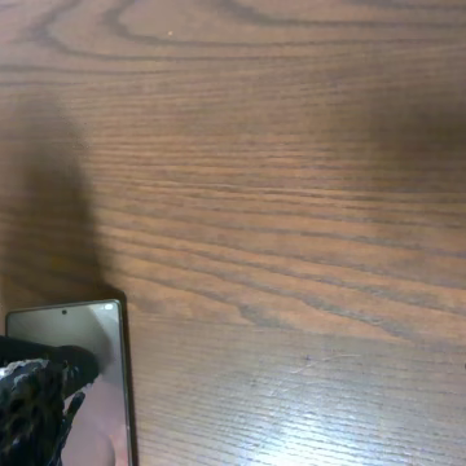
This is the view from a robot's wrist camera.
Moving forward 9 cm along where it's aimed, does the hand stay short of the phone?
=> yes
How much left-right adjustment before the fingers are lined up with the phone? Roughly is fine. Tell me briefly.
=> Looks like 13 cm left.
